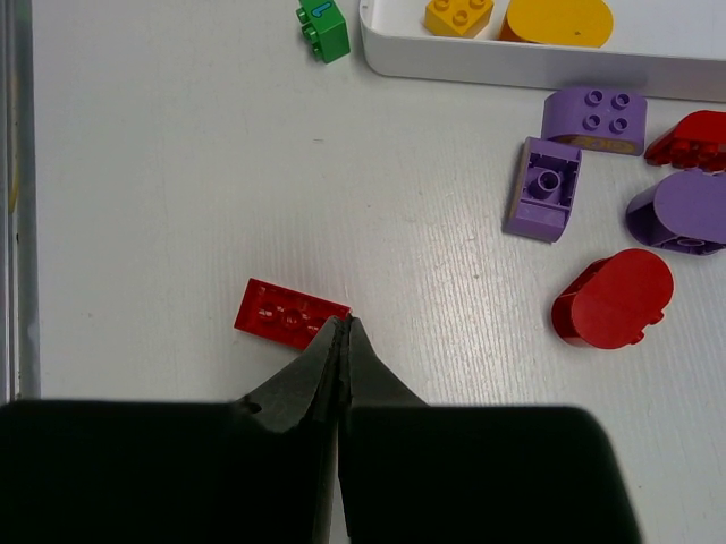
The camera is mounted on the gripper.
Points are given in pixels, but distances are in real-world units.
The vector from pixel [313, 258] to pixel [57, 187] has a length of 19.1 cm.
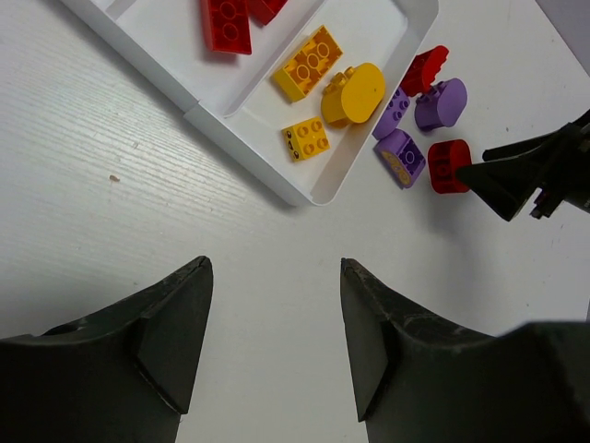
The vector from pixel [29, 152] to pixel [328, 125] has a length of 24.7 cm.
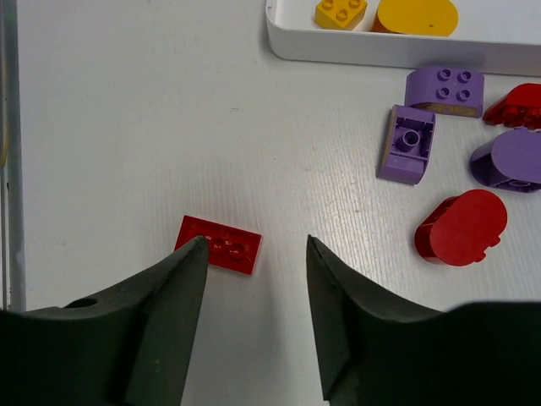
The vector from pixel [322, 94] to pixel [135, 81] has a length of 17.3 cm.
